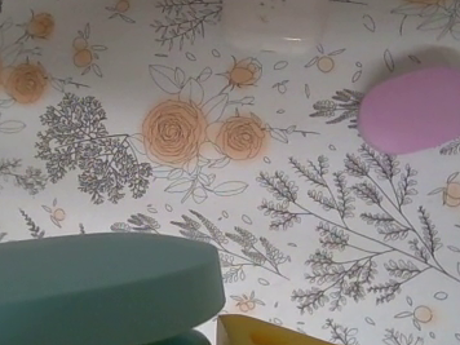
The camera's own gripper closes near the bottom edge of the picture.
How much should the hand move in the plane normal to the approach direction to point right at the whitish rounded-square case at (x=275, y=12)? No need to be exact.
60 mm to the right, 21 mm up
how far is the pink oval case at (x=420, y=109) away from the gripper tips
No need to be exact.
216 mm
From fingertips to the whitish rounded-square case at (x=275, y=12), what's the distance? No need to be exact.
227 mm
